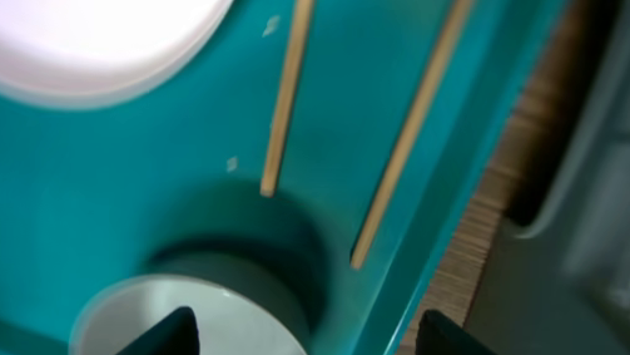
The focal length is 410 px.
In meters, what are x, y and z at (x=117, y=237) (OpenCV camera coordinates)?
(-0.109, 0.033, 0.221)

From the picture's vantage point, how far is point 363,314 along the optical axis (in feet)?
0.71

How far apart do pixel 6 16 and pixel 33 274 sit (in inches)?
5.71

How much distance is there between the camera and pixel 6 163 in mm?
216

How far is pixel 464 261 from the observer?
200 millimetres

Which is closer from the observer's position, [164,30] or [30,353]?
[164,30]

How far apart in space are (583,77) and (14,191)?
0.29m

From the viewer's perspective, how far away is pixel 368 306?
214mm

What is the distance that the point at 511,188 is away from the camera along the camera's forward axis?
0.615ft

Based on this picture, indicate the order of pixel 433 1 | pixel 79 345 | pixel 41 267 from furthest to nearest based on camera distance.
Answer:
pixel 41 267
pixel 79 345
pixel 433 1

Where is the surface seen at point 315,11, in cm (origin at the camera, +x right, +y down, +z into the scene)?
(0.0, -7.0, 17.3)

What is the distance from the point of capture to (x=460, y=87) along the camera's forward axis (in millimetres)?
175

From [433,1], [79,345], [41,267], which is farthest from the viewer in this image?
[41,267]

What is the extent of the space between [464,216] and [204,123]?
130 millimetres

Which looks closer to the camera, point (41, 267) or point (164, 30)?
point (164, 30)

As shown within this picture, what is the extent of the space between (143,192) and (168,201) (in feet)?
0.05

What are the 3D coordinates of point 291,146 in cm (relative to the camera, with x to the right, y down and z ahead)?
(-1.1, -1.5, 19.2)

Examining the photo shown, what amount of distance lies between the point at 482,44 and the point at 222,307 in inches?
7.12

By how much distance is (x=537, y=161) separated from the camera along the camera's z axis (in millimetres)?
183

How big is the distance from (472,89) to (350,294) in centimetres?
11.6

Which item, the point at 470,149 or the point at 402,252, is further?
the point at 402,252

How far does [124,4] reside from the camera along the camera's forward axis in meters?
0.18

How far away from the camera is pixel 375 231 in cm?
19.7
